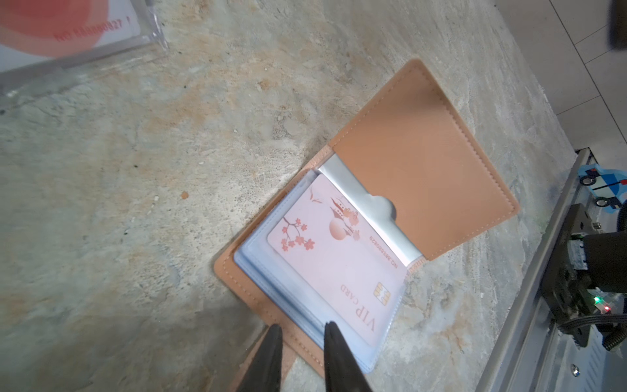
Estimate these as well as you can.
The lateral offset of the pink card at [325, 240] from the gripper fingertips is 0.01 meters right.
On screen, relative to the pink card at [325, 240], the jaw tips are lower.
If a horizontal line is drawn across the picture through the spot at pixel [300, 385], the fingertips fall above it.
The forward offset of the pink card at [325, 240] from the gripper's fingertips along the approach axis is 0.04 meters.
